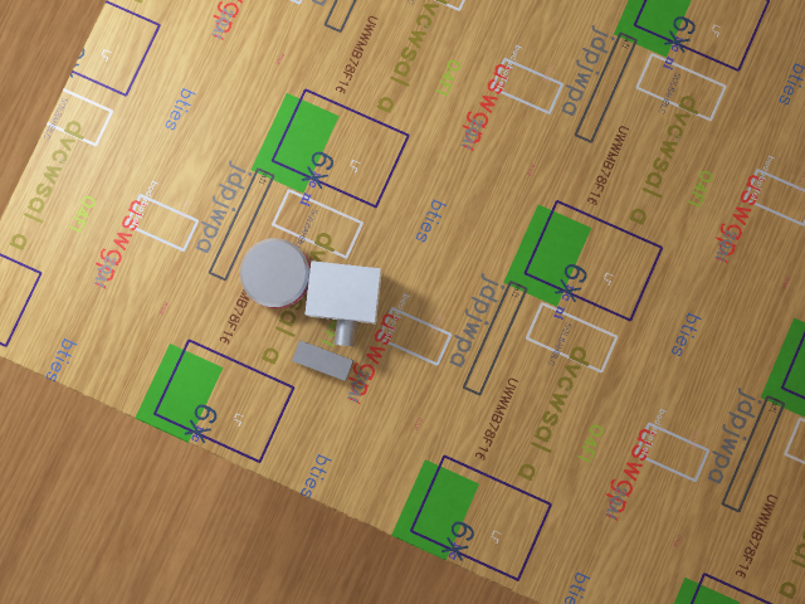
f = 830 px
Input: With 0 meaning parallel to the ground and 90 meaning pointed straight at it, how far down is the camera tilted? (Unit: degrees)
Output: 86
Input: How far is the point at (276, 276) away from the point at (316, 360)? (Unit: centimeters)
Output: 11.4
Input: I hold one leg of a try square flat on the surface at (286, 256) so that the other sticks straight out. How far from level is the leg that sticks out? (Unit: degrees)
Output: 90
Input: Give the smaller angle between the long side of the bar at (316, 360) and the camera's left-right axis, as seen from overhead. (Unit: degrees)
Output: 20
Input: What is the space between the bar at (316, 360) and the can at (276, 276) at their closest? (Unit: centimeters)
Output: 4.5
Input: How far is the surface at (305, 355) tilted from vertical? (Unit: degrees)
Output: 90
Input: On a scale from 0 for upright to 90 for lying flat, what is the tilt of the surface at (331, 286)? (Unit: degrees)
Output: 90
